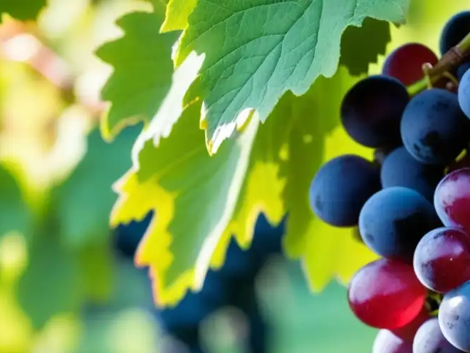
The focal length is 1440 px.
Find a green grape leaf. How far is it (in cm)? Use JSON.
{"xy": [184, 201], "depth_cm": 46.9}
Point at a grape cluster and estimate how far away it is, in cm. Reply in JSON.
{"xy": [209, 302], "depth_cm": 80.8}
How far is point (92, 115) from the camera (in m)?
0.664
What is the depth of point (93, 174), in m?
0.657
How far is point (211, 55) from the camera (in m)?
0.363
